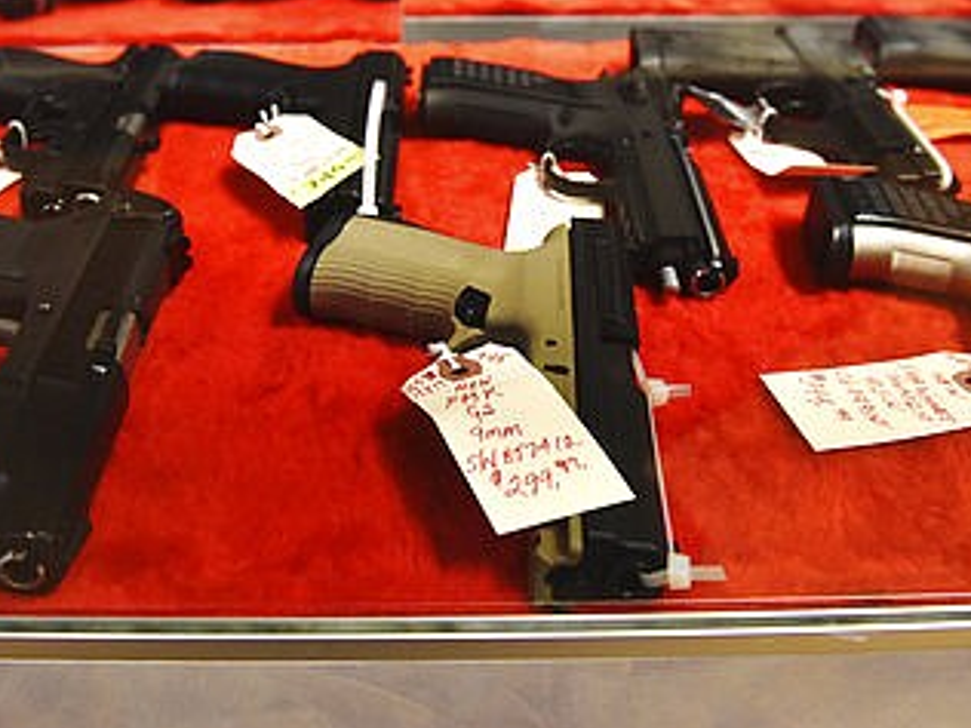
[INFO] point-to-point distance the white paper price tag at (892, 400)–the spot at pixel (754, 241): 117 millimeters
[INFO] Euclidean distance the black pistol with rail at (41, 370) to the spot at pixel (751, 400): 220 millimeters
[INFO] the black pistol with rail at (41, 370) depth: 398 millimeters
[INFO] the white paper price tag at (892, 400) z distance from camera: 415 millimeters
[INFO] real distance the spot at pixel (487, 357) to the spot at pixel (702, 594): 91 millimeters
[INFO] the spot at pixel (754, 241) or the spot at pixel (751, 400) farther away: the spot at pixel (754, 241)
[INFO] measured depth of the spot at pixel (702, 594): 353 millimeters
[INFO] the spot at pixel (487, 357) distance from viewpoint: 399 millimeters
